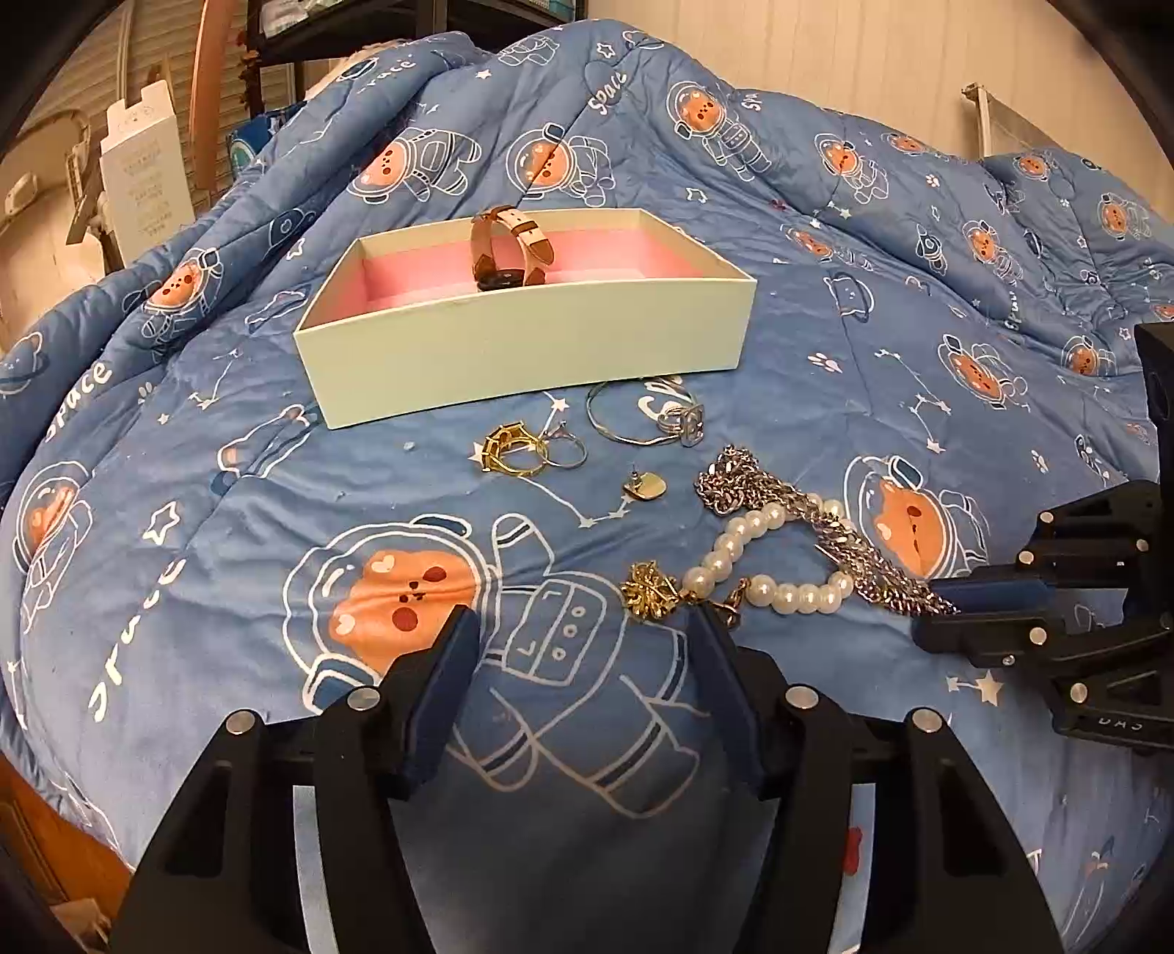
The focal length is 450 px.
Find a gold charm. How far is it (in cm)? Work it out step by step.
Pixel: (648, 590)
Edges: (629, 571), (670, 613)
Span in the image = √((670 − 629)² + (613 − 571)²) = 59 px
Physical span ≈ 1.7 cm
Distance = focal length × physical span ÷ span in the image = 450 × 1.7 ÷ 59 = 13.0 cm
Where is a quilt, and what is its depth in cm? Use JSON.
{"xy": [880, 307], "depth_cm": 28.1}
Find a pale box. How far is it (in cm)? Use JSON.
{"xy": [513, 351], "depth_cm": 17.5}
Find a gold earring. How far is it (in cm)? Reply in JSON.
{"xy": [645, 486], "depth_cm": 16.0}
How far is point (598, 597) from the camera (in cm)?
12.6
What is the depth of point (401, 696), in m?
0.076
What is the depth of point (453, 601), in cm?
12.2
